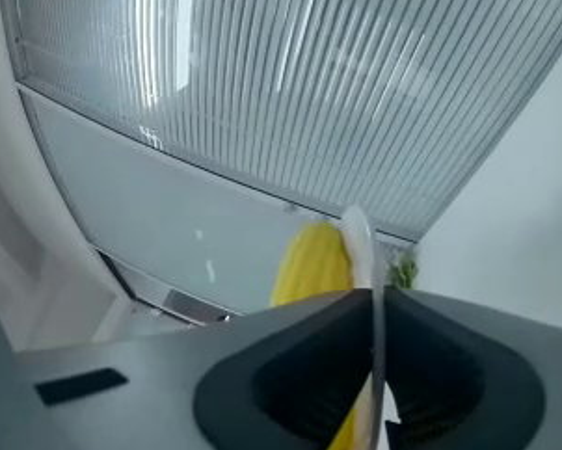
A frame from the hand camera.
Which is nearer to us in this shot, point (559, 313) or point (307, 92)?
Point (559, 313).
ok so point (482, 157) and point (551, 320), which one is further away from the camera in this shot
Point (482, 157).
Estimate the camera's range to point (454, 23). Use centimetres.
32.6cm.
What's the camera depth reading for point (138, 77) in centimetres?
67.8cm.
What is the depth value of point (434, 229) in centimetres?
65.9cm.
